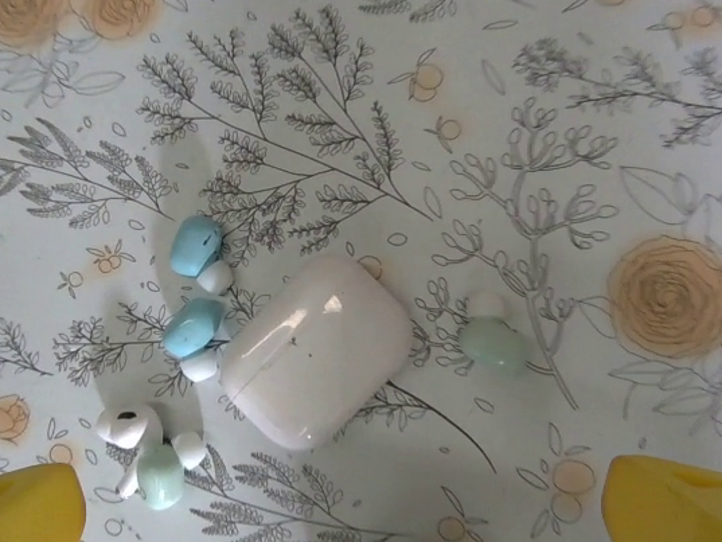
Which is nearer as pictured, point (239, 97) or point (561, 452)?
point (561, 452)

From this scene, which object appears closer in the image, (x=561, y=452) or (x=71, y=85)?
(x=561, y=452)

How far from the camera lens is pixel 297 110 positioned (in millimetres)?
187

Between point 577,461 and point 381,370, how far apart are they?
7.0 centimetres

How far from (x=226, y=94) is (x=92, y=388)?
0.385 ft

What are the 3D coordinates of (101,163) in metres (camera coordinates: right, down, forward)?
(-0.097, -0.040, 0.192)

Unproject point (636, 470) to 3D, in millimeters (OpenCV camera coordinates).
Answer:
(45, 33, 86)

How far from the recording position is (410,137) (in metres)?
0.183

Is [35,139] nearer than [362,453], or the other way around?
[362,453]

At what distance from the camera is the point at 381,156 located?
18.3 centimetres

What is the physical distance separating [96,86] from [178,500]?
0.510 ft

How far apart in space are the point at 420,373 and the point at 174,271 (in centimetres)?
9.4

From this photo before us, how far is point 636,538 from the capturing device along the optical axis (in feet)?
0.282

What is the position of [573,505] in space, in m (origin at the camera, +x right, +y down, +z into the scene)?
(0.068, 0.075, 0.167)

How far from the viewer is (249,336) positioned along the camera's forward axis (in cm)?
16.2

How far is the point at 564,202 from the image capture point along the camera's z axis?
17.7 cm

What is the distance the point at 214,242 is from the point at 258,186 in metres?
0.026

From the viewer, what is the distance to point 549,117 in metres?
0.180

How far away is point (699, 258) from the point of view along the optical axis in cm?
17.1

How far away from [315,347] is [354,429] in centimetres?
3.5

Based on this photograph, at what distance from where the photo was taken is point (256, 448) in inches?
6.98
